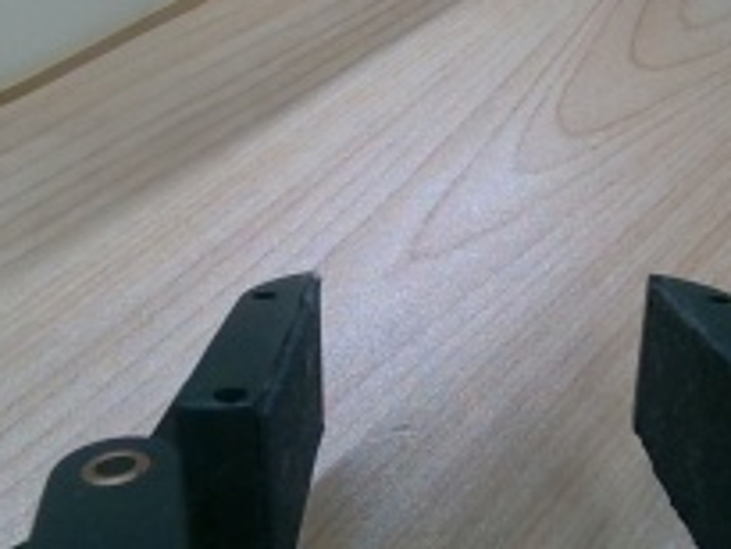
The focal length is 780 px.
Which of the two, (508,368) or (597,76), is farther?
(597,76)

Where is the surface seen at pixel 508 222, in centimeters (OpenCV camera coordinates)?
(2.7, -1.0, 14.4)

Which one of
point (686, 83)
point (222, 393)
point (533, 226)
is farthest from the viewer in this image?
point (686, 83)

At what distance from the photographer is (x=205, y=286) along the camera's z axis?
135 millimetres

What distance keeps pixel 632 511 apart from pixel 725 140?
86 mm

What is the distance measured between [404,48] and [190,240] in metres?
0.069

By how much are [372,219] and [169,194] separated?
0.038m

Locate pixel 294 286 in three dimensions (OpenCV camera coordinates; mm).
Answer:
(-8, 2, 94)

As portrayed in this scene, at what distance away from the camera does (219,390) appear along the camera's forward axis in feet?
0.235

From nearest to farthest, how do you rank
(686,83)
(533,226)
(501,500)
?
(501,500) < (533,226) < (686,83)

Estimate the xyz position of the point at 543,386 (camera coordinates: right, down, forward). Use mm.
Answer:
(29, 18, 123)

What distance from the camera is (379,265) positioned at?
138 millimetres

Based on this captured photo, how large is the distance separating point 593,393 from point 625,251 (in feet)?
0.103

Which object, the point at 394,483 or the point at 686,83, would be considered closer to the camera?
the point at 394,483

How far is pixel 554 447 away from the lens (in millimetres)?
117

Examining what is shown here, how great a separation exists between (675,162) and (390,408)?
0.264ft

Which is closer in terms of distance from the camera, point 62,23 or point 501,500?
point 501,500

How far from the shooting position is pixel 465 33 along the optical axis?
0.178m

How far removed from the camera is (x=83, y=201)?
14.6 cm

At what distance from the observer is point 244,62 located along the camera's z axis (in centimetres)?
17.1

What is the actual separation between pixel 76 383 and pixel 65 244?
2.9cm

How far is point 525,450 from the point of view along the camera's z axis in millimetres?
116

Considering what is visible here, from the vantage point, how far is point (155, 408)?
0.121m
